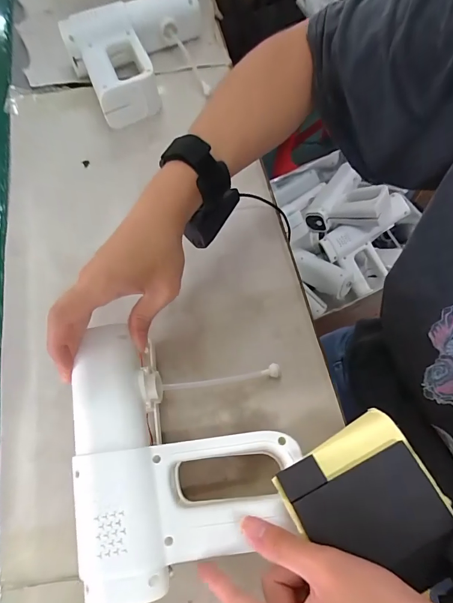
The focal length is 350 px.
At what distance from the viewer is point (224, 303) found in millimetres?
402

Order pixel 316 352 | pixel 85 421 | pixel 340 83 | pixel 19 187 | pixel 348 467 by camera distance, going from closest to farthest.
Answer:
pixel 348 467, pixel 85 421, pixel 340 83, pixel 316 352, pixel 19 187

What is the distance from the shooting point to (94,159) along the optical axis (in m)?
0.51

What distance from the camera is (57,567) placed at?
0.955ft

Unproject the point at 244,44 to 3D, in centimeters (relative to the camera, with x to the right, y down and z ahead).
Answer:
(3.9, -54.9, 79.7)

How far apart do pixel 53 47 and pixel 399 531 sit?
77.5cm

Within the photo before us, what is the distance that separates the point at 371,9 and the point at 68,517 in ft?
1.64

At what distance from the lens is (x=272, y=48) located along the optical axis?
348 mm

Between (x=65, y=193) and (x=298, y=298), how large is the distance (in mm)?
349

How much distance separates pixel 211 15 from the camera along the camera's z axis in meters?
0.60

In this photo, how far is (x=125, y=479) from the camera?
0.822ft

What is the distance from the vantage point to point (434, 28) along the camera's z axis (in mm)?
252

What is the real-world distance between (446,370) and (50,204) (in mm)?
524

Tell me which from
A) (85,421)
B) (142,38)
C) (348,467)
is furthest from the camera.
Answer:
(142,38)

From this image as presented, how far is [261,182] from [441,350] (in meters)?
0.28

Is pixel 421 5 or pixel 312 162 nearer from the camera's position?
pixel 421 5

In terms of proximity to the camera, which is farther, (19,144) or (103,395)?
(19,144)

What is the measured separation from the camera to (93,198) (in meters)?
0.49

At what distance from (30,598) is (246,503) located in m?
0.21

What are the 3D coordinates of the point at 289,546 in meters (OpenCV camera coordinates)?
(0.041, 0.158, 0.211)

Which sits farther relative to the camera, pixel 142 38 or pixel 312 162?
pixel 312 162

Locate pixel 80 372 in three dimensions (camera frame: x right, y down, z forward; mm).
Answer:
(-121, 60, 287)

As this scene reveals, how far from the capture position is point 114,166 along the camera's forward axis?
50.8 centimetres
